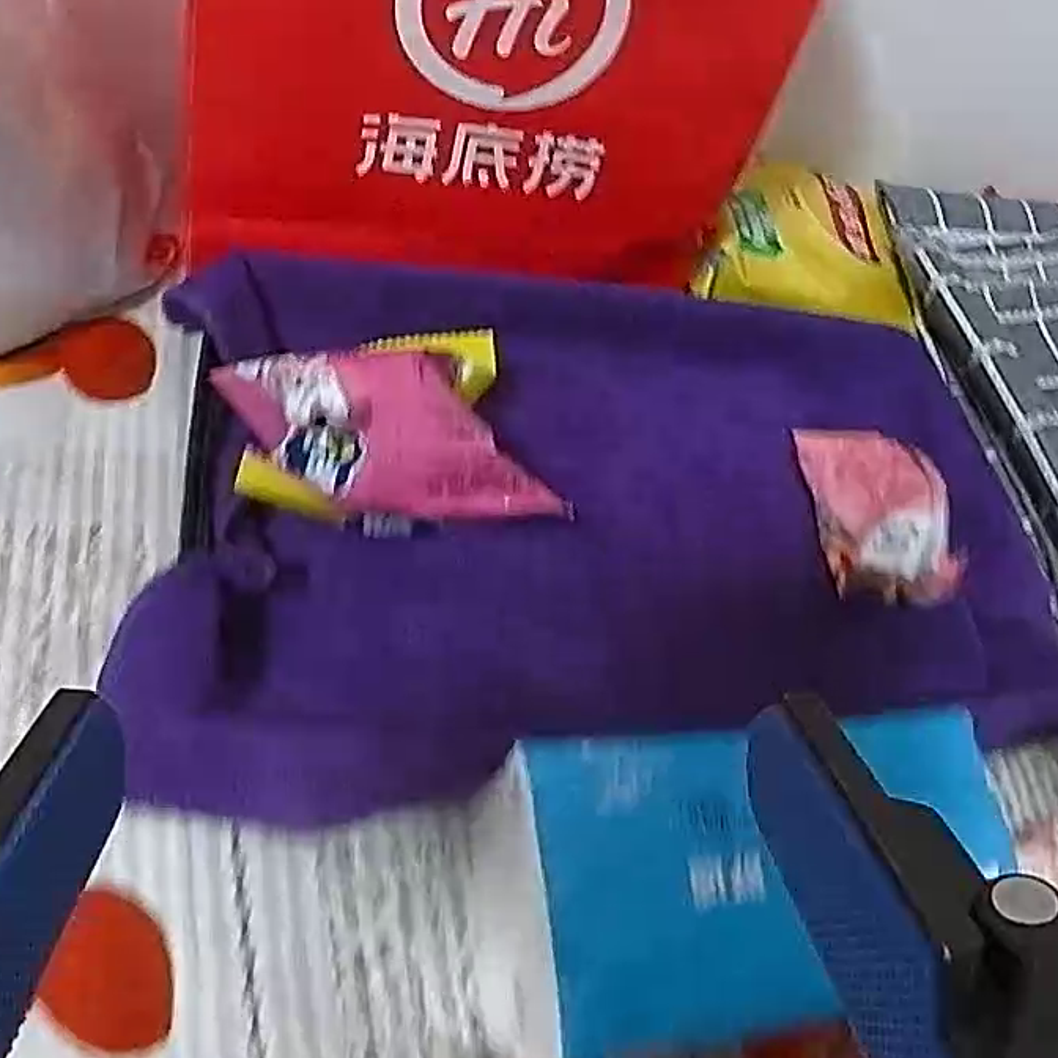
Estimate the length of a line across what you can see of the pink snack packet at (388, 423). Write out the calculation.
Actual size ≈ 5.1 cm
Endpoints: (388, 351), (388, 514)
Apparent size = 514 - 351 = 163 px
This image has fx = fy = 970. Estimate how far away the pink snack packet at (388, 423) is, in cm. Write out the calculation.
Depth = focal length × actual size / apparent size = 970 × 5.1 / 163 = 30.3 cm
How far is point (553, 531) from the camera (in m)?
0.357
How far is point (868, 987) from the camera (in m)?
0.075
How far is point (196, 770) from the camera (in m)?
0.253
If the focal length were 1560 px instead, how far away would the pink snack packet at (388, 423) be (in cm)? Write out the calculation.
Depth = focal length × actual size / apparent size = 1560 × 5.1 / 163 = 48.8 cm
